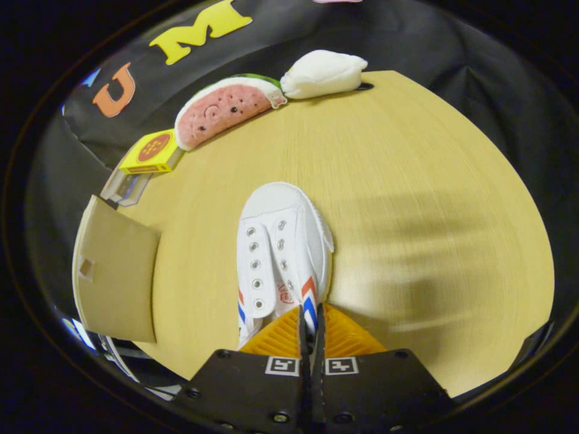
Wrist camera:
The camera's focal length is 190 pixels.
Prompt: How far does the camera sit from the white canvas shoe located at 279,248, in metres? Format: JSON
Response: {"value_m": 0.154}

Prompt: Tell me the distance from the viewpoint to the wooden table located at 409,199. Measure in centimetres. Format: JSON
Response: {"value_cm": 16.7}

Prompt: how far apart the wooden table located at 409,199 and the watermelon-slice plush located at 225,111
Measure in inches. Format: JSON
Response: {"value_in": 16.0}

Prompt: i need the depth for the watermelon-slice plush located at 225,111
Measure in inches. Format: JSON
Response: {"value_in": 13.8}

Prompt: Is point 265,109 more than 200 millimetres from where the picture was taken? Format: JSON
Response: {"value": true}

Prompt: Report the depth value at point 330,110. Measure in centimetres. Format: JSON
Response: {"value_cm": 30.1}

